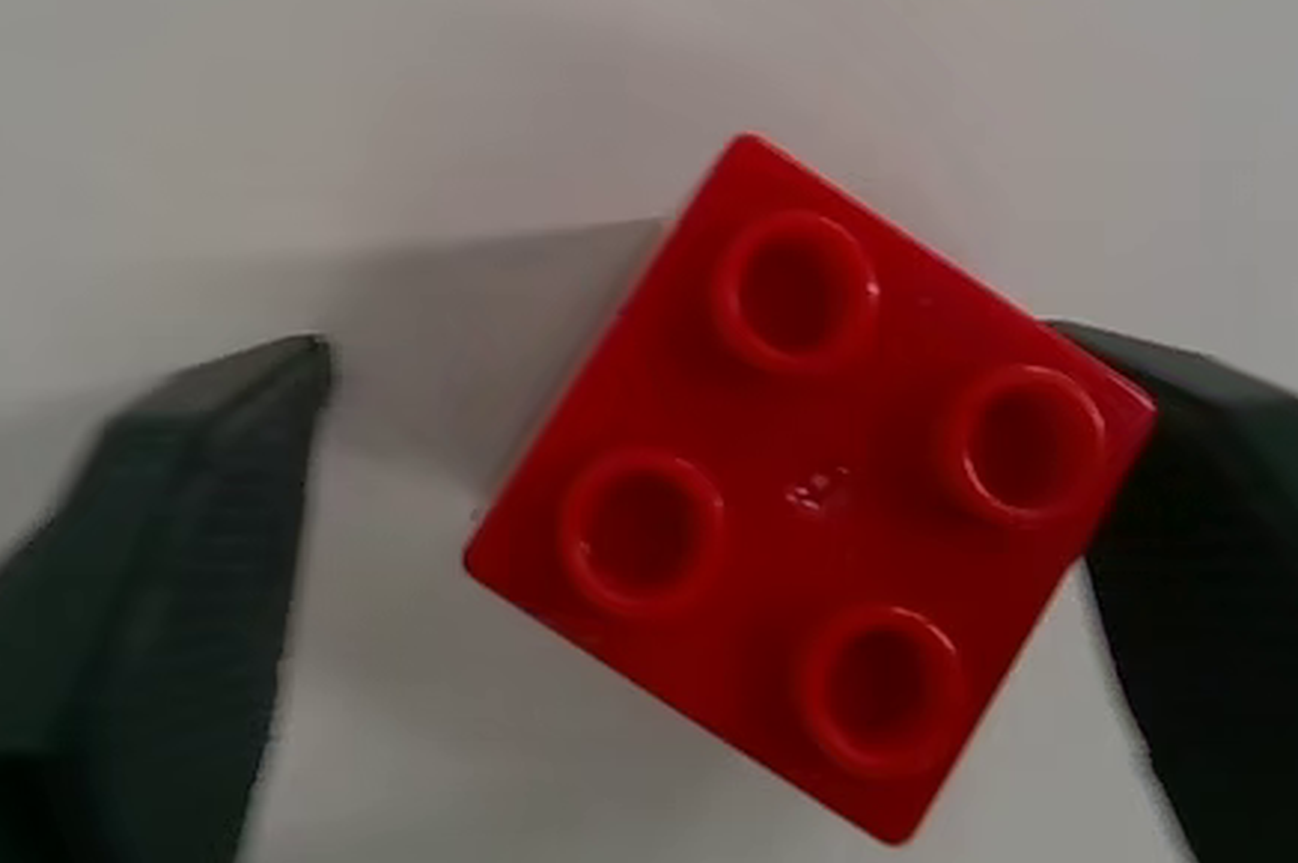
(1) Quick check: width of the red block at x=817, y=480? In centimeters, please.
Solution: approx. 4 cm
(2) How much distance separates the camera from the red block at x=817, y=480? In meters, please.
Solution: approx. 0.08 m
